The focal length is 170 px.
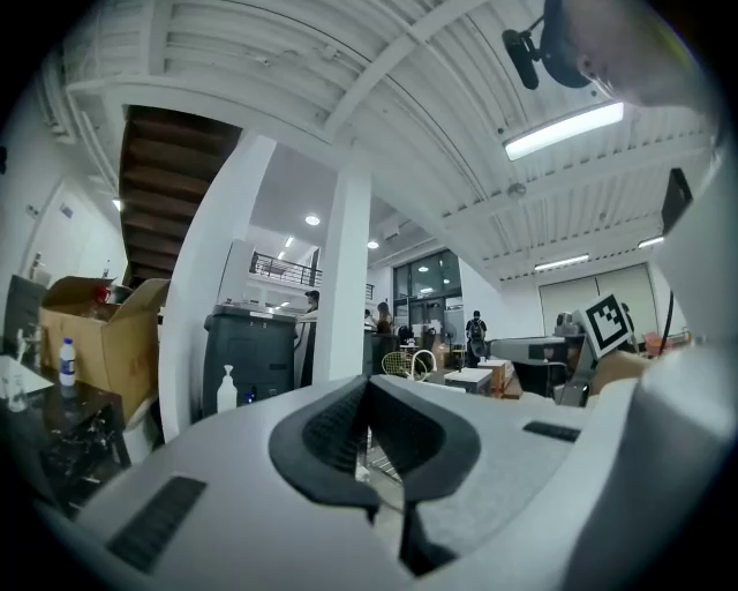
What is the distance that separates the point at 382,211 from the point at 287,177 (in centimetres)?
289.5

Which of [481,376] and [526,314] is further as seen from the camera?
[526,314]

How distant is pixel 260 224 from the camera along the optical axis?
17.645ft

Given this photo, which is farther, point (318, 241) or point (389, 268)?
point (389, 268)

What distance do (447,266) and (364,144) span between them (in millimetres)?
5645

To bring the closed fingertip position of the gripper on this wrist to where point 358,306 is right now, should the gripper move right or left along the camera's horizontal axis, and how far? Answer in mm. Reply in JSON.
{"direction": "left", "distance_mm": 72}

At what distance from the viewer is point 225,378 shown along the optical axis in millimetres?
492

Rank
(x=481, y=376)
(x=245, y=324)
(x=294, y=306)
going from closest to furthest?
(x=245, y=324) < (x=481, y=376) < (x=294, y=306)

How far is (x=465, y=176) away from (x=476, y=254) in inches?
77.87

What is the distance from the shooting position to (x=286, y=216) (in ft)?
17.34

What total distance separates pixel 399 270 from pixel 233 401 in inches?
278.40

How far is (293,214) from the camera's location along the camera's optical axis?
5.22m

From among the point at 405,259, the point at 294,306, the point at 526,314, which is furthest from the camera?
the point at 405,259

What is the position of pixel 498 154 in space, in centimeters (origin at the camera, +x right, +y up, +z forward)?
(124.8, 133.5, 116.3)

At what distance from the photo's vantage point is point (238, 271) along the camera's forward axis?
166.6 centimetres

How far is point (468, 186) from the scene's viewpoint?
5.478ft

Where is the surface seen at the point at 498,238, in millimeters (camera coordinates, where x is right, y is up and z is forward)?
(2297, 963, 2580)

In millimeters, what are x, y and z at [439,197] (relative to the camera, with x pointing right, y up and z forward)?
(885, 1182, 1918)

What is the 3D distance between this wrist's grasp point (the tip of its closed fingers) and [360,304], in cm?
92.1

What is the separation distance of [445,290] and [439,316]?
3.226 ft

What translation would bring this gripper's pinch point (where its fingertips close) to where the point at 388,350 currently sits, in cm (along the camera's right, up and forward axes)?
(23.3, -67.3, 200.3)

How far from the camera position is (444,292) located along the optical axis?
19.615 ft

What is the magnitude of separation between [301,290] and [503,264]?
5997 mm

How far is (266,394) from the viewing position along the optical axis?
861mm

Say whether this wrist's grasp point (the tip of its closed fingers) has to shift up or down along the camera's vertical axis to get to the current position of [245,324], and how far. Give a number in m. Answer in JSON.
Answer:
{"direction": "down", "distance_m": 0.131}

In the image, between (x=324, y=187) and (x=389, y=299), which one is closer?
(x=324, y=187)

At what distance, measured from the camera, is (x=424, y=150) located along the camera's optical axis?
52.53 inches
